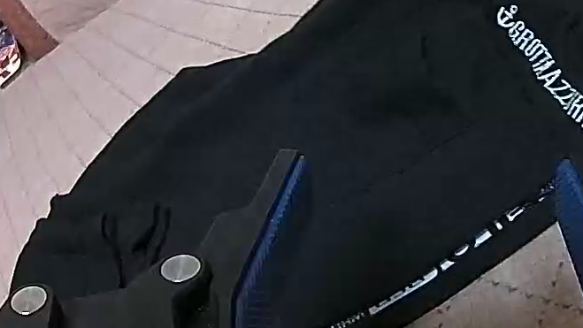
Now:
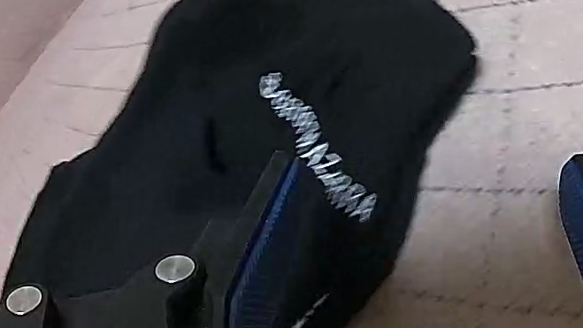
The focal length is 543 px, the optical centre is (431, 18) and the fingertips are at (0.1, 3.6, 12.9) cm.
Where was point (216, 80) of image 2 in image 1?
[431, 7]
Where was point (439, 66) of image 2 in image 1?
out of view
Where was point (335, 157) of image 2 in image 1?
[567, 84]
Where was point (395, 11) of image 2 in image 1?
out of view
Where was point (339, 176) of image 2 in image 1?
[574, 97]
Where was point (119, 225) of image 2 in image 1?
[272, 130]
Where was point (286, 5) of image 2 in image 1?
out of view
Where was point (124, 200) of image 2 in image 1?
[284, 107]
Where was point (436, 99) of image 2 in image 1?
out of view
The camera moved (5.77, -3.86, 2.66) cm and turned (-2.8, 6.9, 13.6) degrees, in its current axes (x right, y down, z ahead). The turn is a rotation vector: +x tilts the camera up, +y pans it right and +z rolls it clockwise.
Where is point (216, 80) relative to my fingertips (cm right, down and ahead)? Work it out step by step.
In image 1: (431, 7)
Lens distortion: too large to triangulate
Depth ≈ 20.9 cm
Right of the camera ≈ -8.8 cm
Down from the camera ≈ 2.6 cm
Offset = (right, down, depth) - fingertips = (-8.8, 2.6, 20.9) - (0.1, 3.6, 12.9) = (-8.9, -1.0, 8.0) cm
If I closed now, would that point be between the fingertips? no
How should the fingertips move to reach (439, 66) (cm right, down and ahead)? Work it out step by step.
In image 1: out of view, so can't triangulate
Depth ≈ 16.5 cm
Right of the camera = (x - centre x) · depth / focal length = (439 - 431) · 16.5 / 543 = 0.2 cm
Down from the camera = (y - centre y) · depth / focal length = (66 - 18) · 16.5 / 543 = 1.5 cm
Offset = (right, down, depth) - fingertips = (0.2, 1.5, 16.5) - (0.1, 3.6, 12.9) = (0.1, -2.1, 3.6) cm
If I closed now, would that point be between the fingertips? no
